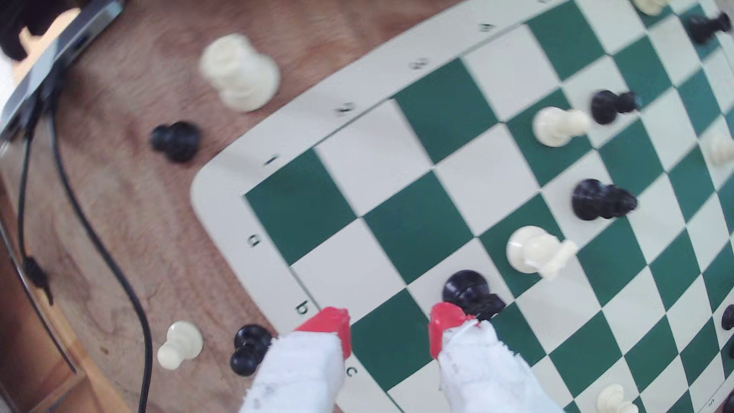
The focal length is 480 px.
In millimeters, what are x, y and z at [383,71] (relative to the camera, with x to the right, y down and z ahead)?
(-1, -63, 198)

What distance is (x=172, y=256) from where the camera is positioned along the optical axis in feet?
0.649

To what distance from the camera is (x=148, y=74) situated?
0.188 meters

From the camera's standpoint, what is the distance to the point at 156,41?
18.6 cm

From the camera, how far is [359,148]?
0.201 m

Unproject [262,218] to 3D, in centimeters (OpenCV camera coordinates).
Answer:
(-5.3, 0.1, 19.9)

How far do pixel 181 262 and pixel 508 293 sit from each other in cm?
15.3

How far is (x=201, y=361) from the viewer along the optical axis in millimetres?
203

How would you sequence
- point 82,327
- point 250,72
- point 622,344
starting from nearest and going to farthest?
point 250,72 < point 82,327 < point 622,344

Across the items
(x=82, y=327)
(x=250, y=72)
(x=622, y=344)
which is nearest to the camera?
(x=250, y=72)

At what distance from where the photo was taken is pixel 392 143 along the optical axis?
0.662 feet

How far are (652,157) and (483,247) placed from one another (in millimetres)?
109

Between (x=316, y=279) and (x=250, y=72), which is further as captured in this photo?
(x=316, y=279)

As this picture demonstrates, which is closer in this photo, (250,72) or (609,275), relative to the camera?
(250,72)

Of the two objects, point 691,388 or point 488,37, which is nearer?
point 488,37

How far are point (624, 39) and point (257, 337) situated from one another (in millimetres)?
238

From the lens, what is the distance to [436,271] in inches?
8.22

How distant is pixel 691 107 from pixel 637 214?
0.080 meters

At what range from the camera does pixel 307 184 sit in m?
0.200

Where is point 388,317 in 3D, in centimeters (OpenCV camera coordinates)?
(0.1, 4.5, 20.9)

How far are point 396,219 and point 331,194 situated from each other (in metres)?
0.030

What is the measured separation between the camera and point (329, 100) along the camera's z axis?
0.197 m

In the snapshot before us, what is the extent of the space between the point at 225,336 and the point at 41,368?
1205 millimetres
